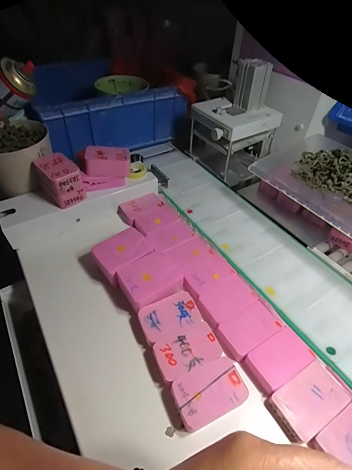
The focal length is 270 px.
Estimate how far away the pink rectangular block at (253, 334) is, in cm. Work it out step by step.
Endpoints: (223, 347), (269, 311)
Physical size ≈ 7.1 cm
Apparent size = √((269 − 223)² + (347 − 311)²) = 58 px
Distance from the camera = focal length × physical size / apparent size = 270 × 7.1 / 58 = 33.1 cm
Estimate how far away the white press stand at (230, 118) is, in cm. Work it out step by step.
Endpoints: (239, 59), (239, 184)
Physical size ≈ 24.5 cm
Apparent size = 184 − 59 = 125 px
Distance from the camera = focal length × physical size / apparent size = 270 × 24.5 / 125 = 52.9 cm
